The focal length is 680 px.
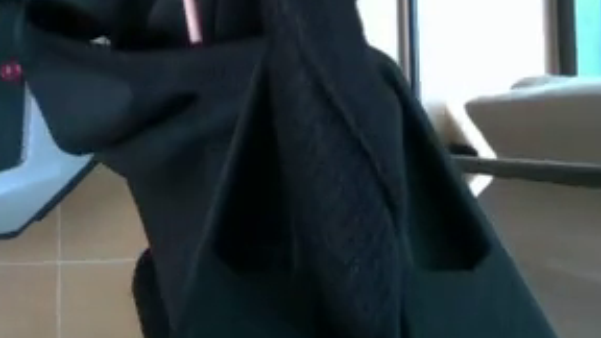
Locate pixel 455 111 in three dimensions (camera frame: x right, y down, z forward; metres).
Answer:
(0.308, -0.114, 1.330)

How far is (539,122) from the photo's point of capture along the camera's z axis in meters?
1.099

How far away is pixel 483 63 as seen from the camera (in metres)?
1.336

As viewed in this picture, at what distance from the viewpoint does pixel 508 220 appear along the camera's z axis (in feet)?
3.999

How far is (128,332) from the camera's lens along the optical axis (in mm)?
1231

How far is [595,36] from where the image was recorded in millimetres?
1276

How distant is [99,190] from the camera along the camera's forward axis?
1.205m

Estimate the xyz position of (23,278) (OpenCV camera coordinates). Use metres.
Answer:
(-0.486, 0.193, 1.188)

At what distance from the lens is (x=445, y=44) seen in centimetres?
131.7

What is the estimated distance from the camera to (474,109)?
4.228ft

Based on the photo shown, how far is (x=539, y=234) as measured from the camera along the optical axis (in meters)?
1.137

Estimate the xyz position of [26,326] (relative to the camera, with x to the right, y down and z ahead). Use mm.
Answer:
(-482, 276, 1194)
